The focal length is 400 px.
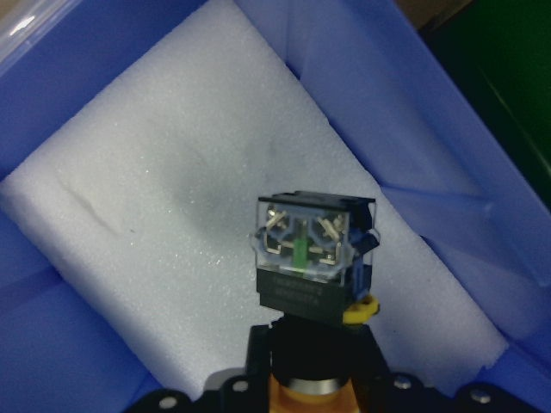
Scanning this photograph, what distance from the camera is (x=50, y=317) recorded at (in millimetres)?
200

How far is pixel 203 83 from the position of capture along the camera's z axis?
213 millimetres

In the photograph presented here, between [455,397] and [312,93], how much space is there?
150 mm

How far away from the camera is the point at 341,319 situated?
132mm

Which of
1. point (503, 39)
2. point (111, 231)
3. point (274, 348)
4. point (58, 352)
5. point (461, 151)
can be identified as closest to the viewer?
point (461, 151)

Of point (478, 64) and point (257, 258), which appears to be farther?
point (478, 64)

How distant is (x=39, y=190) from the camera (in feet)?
0.721

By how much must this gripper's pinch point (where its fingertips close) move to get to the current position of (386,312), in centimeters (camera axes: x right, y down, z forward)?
(4.8, 0.1, 6.4)

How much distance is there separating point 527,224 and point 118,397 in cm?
19.6

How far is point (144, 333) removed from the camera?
22.5cm

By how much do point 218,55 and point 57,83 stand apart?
8.1cm

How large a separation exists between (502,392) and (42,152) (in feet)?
0.767

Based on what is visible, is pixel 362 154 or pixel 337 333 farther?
pixel 362 154

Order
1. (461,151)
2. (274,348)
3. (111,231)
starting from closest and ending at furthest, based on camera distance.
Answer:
(461,151) < (274,348) < (111,231)

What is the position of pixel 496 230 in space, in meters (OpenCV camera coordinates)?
(0.063, 0.006, 0.115)

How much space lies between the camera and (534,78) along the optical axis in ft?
0.563

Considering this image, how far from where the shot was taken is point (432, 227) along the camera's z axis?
0.179m

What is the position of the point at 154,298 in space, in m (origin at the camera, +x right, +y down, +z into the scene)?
(-0.069, 0.051, 0.224)

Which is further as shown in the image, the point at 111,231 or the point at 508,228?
the point at 111,231

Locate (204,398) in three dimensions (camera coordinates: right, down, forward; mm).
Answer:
(-21, 53, 112)

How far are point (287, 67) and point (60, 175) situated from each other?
137mm

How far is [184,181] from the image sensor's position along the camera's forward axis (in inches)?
8.59

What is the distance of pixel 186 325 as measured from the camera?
22.5 centimetres

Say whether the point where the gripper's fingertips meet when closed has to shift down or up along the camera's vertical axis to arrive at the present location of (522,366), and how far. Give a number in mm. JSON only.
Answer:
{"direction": "down", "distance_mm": 29}

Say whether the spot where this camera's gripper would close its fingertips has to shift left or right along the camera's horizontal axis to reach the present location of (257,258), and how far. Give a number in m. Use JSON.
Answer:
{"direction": "left", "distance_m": 0.020}

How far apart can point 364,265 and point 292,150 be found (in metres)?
0.093

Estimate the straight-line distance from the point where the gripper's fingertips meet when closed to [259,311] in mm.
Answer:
67
